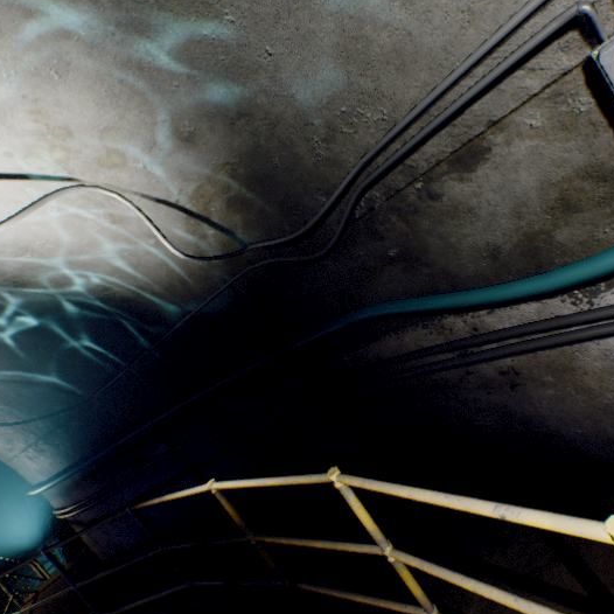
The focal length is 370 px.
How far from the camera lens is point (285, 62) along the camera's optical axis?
1.85 m

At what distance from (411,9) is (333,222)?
1300 millimetres

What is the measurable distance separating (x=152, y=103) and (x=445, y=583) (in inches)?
134

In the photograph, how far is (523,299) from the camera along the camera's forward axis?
2045 mm

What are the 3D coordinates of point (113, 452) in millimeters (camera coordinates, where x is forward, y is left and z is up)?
(5232, 2649, -2006)

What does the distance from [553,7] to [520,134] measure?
0.47 metres

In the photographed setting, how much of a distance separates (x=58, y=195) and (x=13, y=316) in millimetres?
2141

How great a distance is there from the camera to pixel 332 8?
5.25 ft

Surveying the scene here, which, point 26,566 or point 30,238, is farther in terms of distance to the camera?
point 26,566

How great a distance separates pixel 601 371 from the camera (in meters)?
2.09

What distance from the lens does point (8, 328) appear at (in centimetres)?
406

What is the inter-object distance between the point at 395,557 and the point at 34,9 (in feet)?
9.74

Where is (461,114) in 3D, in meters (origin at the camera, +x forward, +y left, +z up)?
(1.78, -0.75, 0.92)

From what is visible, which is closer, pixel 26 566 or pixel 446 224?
pixel 446 224

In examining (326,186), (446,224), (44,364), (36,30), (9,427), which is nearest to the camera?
(36,30)

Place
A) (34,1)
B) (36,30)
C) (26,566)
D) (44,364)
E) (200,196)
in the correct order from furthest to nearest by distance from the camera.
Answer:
1. (26,566)
2. (44,364)
3. (200,196)
4. (36,30)
5. (34,1)

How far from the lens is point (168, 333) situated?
4.02 meters

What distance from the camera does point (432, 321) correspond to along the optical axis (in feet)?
8.86

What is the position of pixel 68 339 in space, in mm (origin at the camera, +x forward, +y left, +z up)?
(4353, 2700, -367)

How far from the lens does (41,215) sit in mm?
2864

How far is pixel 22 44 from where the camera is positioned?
1745 millimetres

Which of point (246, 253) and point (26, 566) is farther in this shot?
point (26, 566)

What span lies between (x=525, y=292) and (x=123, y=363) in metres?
4.39
